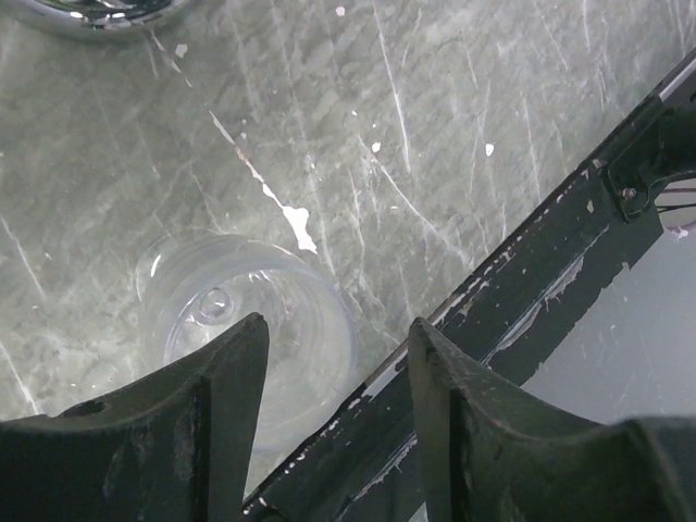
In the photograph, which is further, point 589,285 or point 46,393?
point 589,285

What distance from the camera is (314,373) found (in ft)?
1.109

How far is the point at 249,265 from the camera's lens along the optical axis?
0.309 meters

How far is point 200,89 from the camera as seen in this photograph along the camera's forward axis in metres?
0.288

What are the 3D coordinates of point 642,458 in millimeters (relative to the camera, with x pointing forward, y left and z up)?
(32, -20, -14)

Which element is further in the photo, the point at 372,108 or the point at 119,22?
the point at 372,108

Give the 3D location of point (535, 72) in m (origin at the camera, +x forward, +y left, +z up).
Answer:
(0.400, -0.162, 0.163)

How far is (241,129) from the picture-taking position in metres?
0.301

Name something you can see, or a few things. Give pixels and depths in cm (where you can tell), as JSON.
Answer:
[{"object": "table", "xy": [61, 163], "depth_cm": 26.1}, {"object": "glass", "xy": [224, 315]}]

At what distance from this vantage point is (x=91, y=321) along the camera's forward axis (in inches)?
10.83

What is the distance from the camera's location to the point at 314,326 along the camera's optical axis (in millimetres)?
335

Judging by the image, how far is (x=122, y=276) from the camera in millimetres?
280

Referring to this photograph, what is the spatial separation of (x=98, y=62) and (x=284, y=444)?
0.269 meters

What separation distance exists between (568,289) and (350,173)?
246 millimetres

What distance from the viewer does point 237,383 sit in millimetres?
107

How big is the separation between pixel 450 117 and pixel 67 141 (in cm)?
26.3

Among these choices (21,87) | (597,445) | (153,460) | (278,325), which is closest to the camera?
(597,445)

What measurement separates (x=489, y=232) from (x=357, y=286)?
0.130 m
